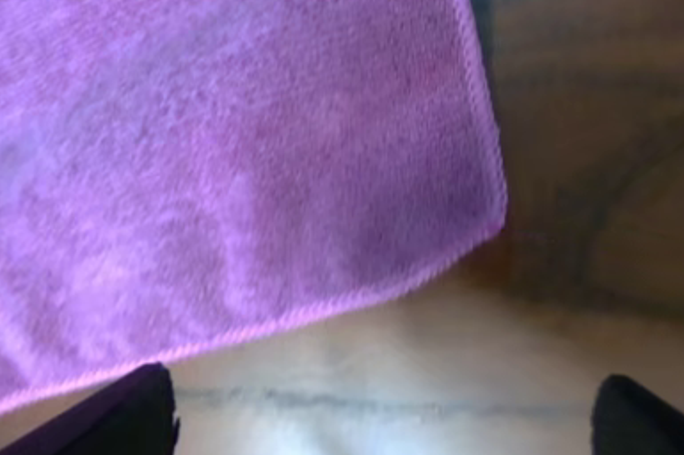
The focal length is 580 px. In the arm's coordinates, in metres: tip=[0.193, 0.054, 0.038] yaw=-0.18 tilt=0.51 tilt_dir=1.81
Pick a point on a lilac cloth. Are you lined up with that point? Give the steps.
Lilac cloth: pixel (160, 137)
Going straight down, the gripper lands at: (426, 351)
Offset right in the picture ≈ -0.068 m
Offset up in the picture ≈ 0.053 m
Picture right, in the arm's axes = (cos(yaw), sin(yaw)) = (cos(-0.18), sin(-0.18)) = (0.984, -0.179)
Picture up, in the arm's axes = (-sin(yaw), cos(yaw)) = (0.179, 0.984)
Move = offset right * picture right + offset up * picture up = -0.068 * (0.984, -0.179) + 0.053 * (0.179, 0.984) = (-0.057, 0.064) m
Target = tip + move = (0.193, 0.054) + (-0.057, 0.064) = (0.136, 0.118) m
Length of the move = sqrt((-0.057)^2 + 0.064^2) = 0.086 m
Lined up (within 0.02 m)? 0.086 >= 0.02, so no
